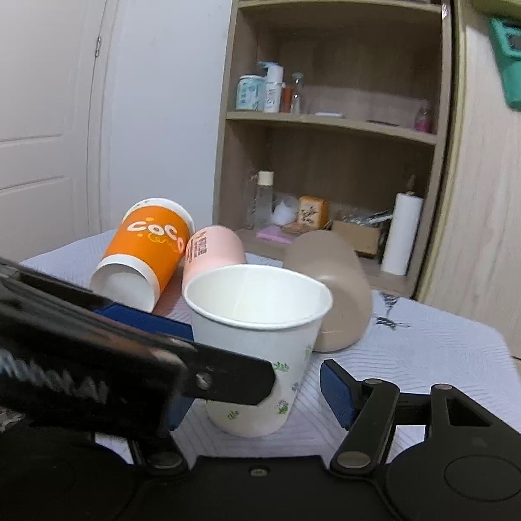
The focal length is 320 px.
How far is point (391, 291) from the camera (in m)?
0.60
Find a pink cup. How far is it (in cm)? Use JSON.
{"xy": [213, 246], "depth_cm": 27.5}
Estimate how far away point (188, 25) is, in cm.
90.2
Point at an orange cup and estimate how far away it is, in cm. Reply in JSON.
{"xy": [142, 257], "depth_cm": 25.1}
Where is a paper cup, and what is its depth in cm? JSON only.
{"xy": [261, 311], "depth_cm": 18.2}
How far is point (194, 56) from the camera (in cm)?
95.3
